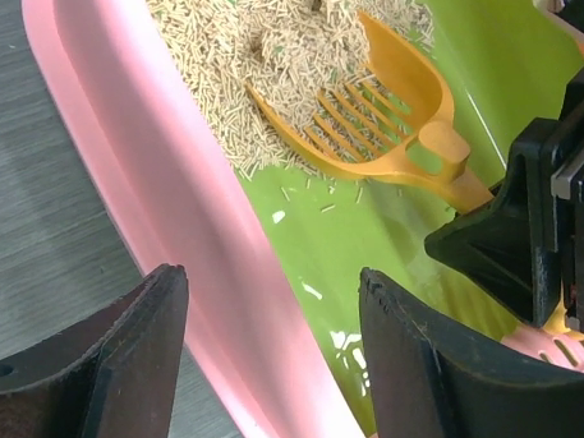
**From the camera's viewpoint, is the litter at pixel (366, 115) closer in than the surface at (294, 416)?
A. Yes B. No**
B.

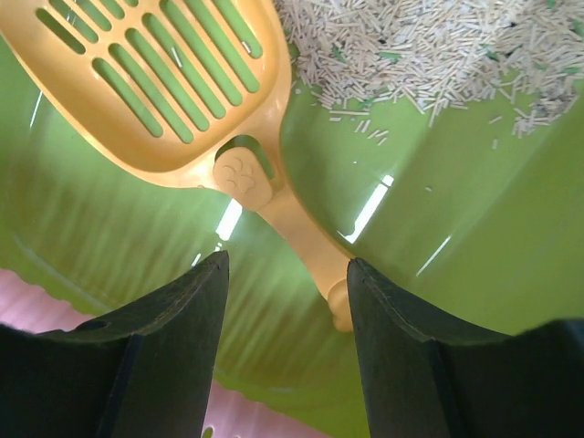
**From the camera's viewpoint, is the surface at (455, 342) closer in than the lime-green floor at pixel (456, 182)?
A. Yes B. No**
A.

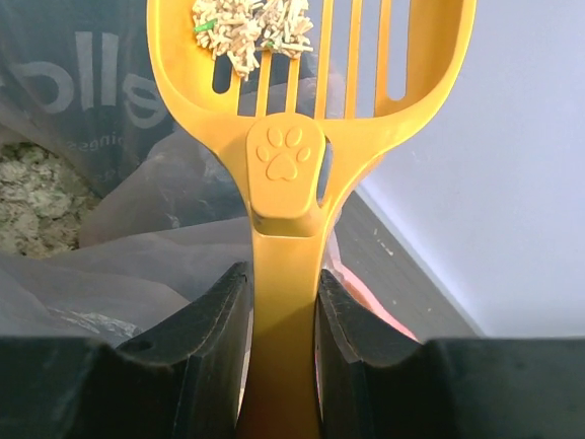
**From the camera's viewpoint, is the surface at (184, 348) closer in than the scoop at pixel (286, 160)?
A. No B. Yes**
B.

